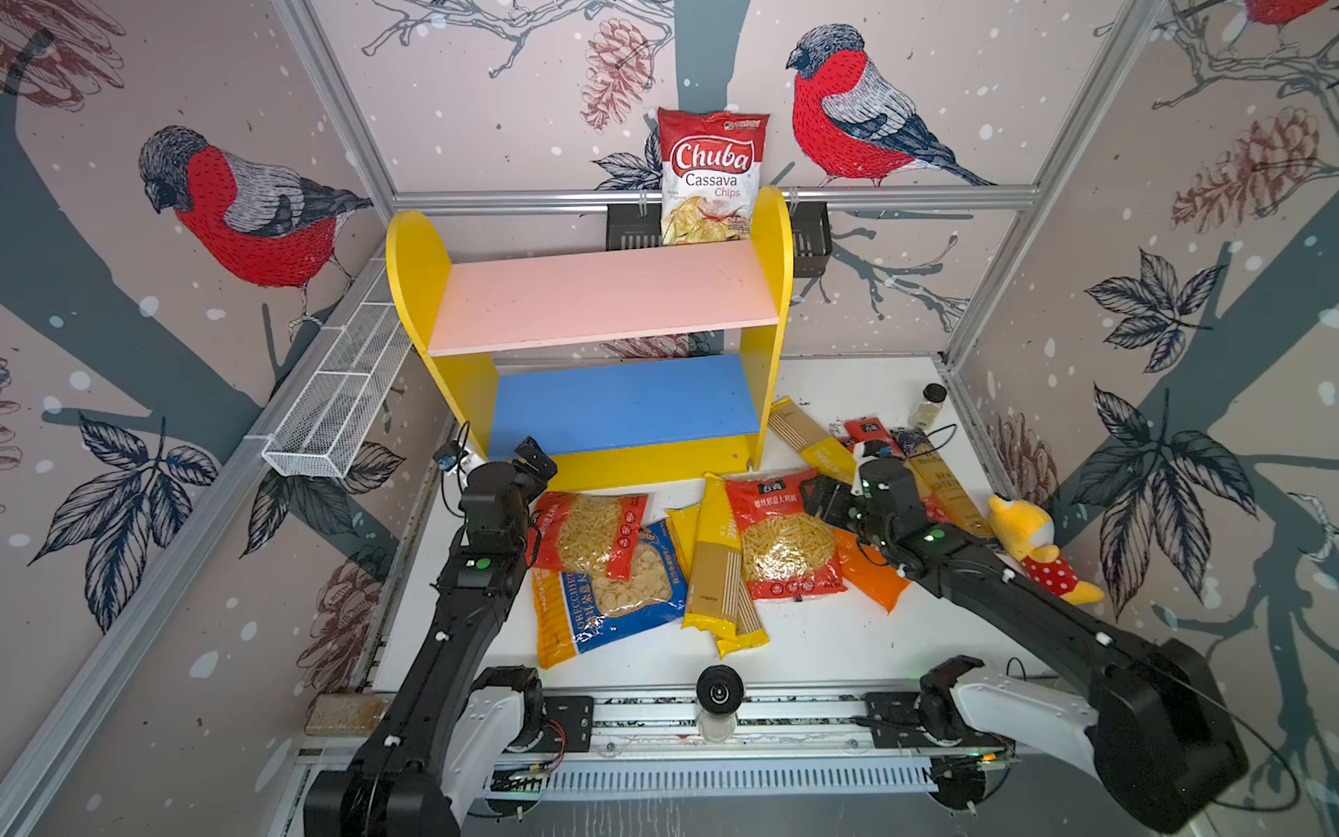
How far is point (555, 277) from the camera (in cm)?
79.2
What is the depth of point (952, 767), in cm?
71.1
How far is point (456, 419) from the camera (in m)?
0.800
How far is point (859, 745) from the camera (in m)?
0.733
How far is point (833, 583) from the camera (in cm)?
84.9
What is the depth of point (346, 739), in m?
0.736
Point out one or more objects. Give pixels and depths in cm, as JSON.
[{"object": "white wire mesh basket", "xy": [318, 432], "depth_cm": 71.2}, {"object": "brown sponge block", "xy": [348, 713], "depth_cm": 71.9}, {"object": "small spice bottle", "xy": [927, 409], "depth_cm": 104.9}]
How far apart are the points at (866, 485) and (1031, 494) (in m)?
0.562
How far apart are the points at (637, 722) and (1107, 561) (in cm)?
79.1
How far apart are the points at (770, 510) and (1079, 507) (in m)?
0.533
